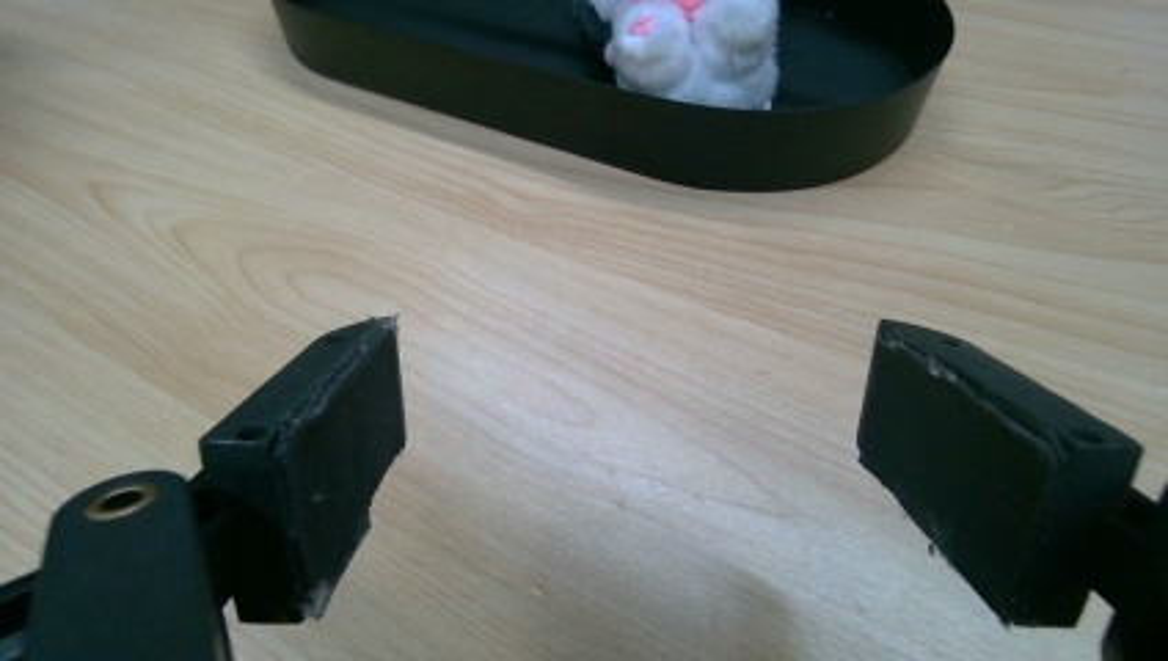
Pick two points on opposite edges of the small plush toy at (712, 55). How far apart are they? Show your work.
True span ≈ 5.7 cm
Endpoints: (604, 55), (775, 55)
Span in pixels = 775 - 604 = 171 px
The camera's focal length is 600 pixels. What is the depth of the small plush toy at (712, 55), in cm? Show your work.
Distance from the camera = focal length × true span / span in pixels = 600 × 5.7 / 171 = 20.0 cm
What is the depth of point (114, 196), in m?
0.206
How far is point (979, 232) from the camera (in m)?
0.185
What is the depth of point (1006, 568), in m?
0.067
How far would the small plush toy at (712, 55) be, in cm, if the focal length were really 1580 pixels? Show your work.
Distance from the camera = focal length × true span / span in pixels = 1580 × 5.7 / 171 = 52.7 cm
